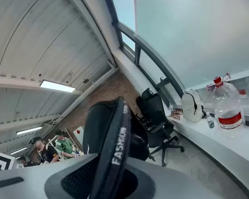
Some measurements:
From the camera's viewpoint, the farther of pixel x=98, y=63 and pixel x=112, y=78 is pixel x=112, y=78.
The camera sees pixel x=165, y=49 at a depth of 3.8 feet.
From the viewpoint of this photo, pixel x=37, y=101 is 6.1 feet away.
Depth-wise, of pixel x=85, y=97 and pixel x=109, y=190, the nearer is pixel x=109, y=190.
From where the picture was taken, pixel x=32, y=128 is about 7.1 feet away.
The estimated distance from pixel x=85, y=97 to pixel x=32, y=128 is 9.2 feet.
